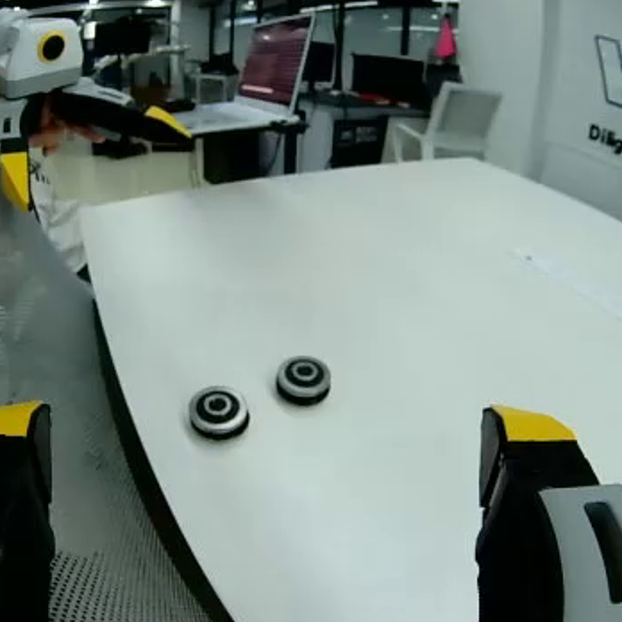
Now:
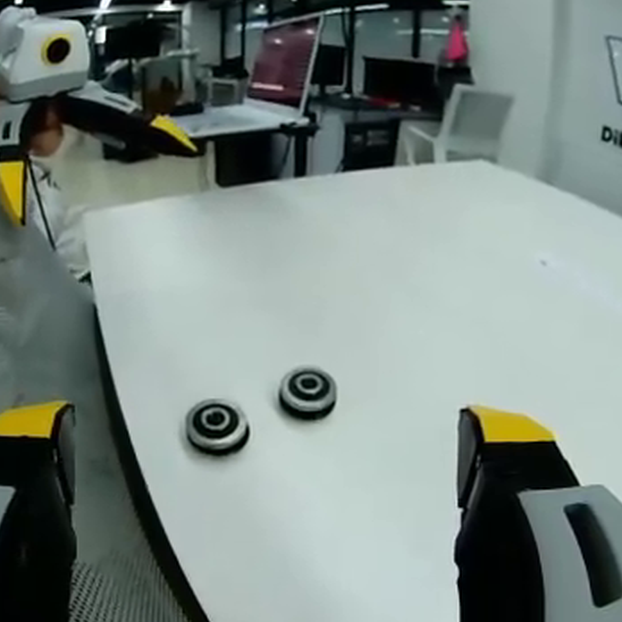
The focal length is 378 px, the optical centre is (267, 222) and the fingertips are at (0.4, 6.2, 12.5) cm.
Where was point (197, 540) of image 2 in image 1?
[205, 523]
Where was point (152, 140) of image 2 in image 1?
[153, 127]
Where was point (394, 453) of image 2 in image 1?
[390, 437]
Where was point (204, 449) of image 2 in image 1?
[207, 434]
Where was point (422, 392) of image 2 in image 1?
[415, 380]
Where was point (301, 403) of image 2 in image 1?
[297, 389]
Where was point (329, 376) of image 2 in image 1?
[323, 364]
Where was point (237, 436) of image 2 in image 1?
[238, 421]
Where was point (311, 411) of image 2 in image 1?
[307, 397]
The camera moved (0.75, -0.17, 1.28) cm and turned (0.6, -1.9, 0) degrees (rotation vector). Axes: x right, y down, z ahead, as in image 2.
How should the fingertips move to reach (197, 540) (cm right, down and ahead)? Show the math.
In image 1: (205, 523)
Lens distortion: too large to triangulate
Depth by eye: about 15.9 cm
Right of the camera: about -4.1 cm
Down from the camera: about 18.5 cm
From the fingertips = (right, down, depth) - fingertips = (-4.1, 18.5, 15.9) - (0.4, 6.2, 12.5) = (-4.5, 12.3, 3.4) cm
Between the fingers? no
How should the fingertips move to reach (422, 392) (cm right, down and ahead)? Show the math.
In image 1: (415, 380)
Lens distortion: too large to triangulate
Depth by eye: about 27.2 cm
Right of the camera: about 12.8 cm
Down from the camera: about 14.1 cm
From the fingertips = (right, down, depth) - fingertips = (12.8, 14.1, 27.2) - (0.4, 6.2, 12.5) = (12.4, 7.9, 14.7) cm
Between the fingers? no
